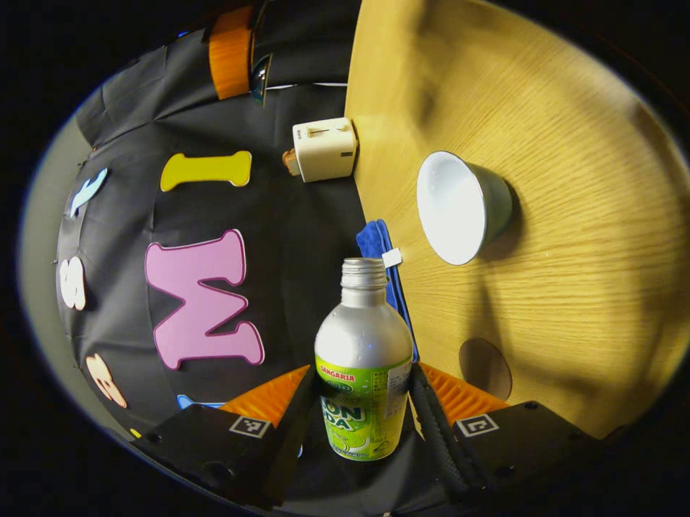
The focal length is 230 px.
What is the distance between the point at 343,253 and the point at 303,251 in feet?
0.34

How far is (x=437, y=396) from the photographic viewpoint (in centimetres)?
8.5

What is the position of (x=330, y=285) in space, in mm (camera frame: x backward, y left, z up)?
(-565, 37, -76)

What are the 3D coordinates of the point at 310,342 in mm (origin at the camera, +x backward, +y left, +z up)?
(-510, 84, -227)

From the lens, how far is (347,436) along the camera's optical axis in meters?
0.10

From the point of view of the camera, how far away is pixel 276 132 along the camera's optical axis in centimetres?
64.4

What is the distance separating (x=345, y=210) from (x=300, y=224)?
13.5 centimetres

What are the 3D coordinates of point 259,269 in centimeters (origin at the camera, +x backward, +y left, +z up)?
(-54.0, 21.3, -3.0)

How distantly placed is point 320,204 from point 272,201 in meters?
0.14

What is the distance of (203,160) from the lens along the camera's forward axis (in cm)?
59.9

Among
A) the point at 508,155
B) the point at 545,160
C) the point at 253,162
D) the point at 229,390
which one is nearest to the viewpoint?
the point at 545,160

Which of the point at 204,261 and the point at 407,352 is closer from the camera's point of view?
the point at 407,352

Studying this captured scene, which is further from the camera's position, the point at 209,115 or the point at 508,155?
the point at 209,115

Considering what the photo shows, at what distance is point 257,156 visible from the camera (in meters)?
0.62

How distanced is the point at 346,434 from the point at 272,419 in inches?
2.66

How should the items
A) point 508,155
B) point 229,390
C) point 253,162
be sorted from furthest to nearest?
point 253,162
point 229,390
point 508,155

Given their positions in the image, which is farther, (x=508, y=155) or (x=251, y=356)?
(x=251, y=356)

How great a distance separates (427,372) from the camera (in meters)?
0.11

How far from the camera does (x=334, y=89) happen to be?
22.47 inches

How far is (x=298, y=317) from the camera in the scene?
52.2cm

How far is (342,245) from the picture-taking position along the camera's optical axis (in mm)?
607

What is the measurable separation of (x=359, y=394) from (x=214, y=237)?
23.23 inches
